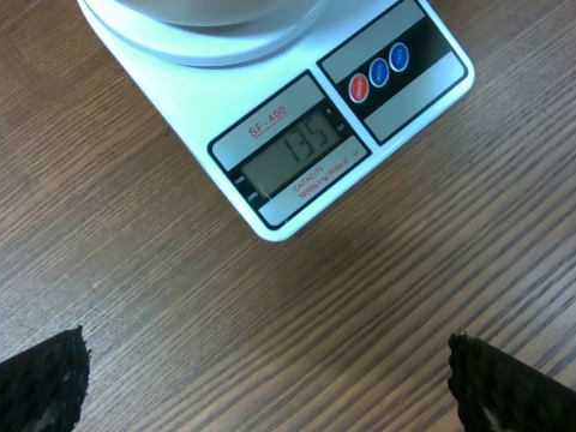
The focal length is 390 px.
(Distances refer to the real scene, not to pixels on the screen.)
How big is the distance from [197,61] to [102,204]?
0.300 feet

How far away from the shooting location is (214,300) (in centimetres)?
20.7

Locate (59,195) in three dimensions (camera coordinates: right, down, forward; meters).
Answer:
(-0.124, -0.011, 0.208)

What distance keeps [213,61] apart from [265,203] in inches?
2.92

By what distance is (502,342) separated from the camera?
8.50 inches

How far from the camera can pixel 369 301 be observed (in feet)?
0.699

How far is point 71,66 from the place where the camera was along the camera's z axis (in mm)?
217

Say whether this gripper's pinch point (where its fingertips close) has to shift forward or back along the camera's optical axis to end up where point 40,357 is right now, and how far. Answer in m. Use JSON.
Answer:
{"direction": "back", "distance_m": 0.019}

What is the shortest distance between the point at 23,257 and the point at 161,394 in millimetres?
103

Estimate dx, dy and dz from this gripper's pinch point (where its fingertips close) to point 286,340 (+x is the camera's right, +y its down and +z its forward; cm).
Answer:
(0.2, 3.2, 11.2)

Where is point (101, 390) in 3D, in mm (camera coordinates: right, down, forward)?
(-96, 90, 197)

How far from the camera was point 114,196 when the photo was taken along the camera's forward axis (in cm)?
21.0

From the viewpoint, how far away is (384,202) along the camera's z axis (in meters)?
0.220

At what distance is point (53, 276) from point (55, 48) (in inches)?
5.08

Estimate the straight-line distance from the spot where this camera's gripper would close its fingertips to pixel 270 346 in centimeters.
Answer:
11.7

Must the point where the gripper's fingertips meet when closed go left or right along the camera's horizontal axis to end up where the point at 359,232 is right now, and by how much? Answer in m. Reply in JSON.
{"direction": "right", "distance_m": 0.042}

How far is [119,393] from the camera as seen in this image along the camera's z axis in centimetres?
19.8

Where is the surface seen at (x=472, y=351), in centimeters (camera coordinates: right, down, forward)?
(4.3, 3.2, 9.2)

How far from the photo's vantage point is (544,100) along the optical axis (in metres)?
0.235

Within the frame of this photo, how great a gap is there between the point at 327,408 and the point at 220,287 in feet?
0.280

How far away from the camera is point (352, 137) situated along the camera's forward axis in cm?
20.4

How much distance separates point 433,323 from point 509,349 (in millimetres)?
45
